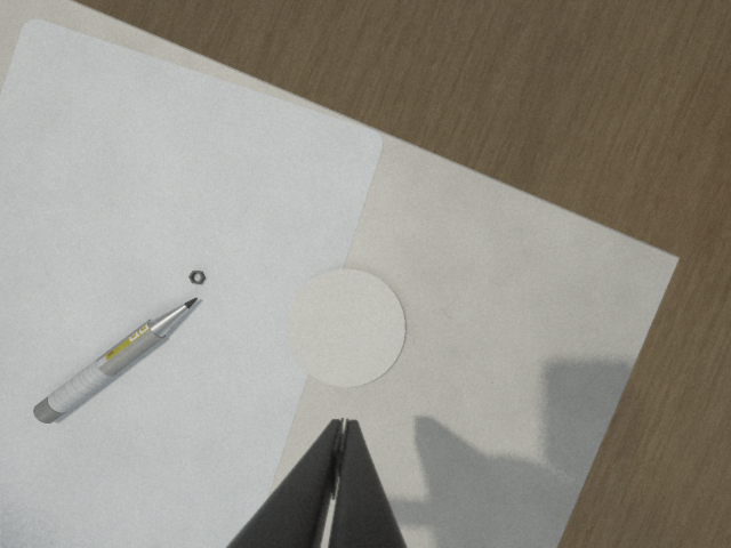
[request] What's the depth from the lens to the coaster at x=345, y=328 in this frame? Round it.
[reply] 30cm
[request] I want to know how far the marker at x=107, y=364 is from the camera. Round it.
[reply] 29cm
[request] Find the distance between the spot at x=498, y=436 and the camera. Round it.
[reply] 31cm
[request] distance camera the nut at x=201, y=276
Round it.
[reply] 30cm
